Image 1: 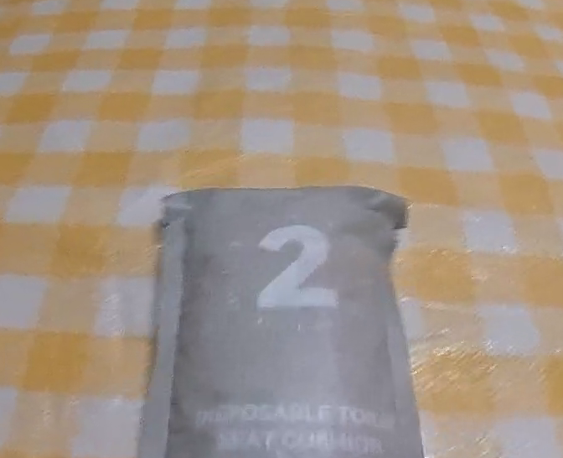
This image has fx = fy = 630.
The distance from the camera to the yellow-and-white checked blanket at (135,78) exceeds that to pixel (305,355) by 4 inches.
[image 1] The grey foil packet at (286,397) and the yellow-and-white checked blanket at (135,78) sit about 7 inches from each other.
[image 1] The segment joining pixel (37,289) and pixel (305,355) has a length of 3 inches.
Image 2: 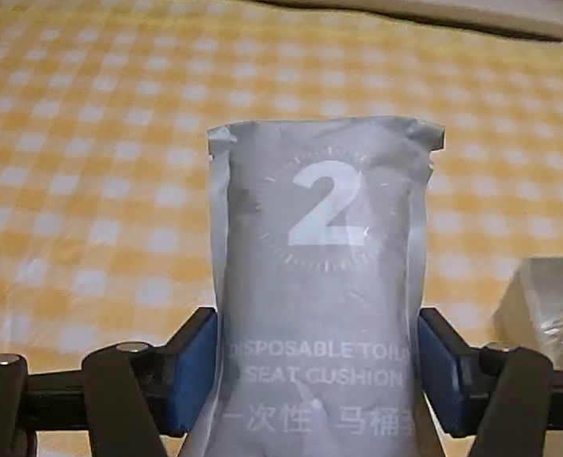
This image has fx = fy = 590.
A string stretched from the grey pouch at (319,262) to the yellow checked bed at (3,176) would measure 13 inches.
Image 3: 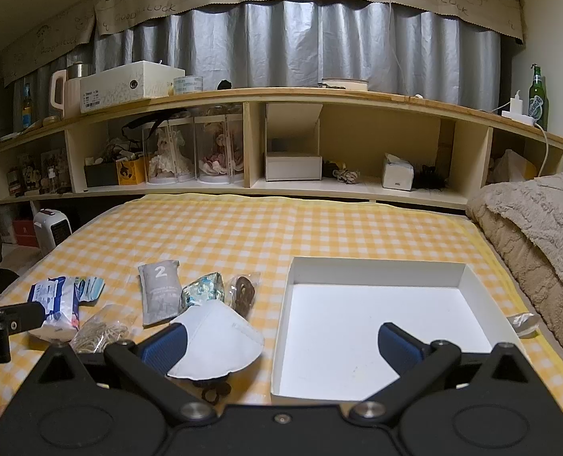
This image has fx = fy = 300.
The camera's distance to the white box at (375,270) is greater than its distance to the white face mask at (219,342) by 7 inches.
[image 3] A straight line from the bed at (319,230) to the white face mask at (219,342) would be 16 inches long.
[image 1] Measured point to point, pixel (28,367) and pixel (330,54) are 8 inches apart.
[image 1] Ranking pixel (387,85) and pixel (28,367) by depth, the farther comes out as pixel (387,85).
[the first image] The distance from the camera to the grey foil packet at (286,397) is 6 inches.
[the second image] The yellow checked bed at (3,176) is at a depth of 16 inches.
